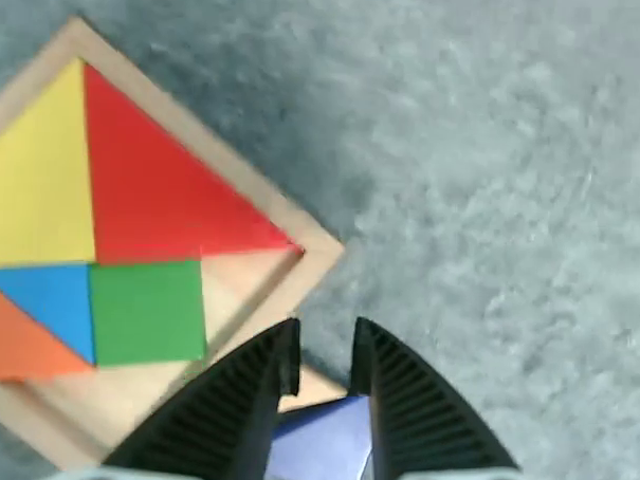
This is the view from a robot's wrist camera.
What's the z-distance of point column 556, row 225 from the camera? Use centimeters. Digits only.
18.1
For this image, determine the depth of point column 7, row 270. Use centimeters. Digits only.
15.8
Report the point-to-point distance between point column 556, row 225 and point column 7, row 270. Use centimeters. Digits only.
19.4
Tell me the distance from the viewpoint to point column 131, row 50. Use centimeters. Digits only.
17.1
How far into the scene is point column 181, row 57, counting from the camera? Use centimeters. Digits only.
17.2
Let me check the distance from point column 181, row 57 to point column 214, row 236. Use centimeters. Digits only.
6.6
How far does point column 214, row 236 lie from the point of view of this shot? Use centimeters. Digits only.
16.2
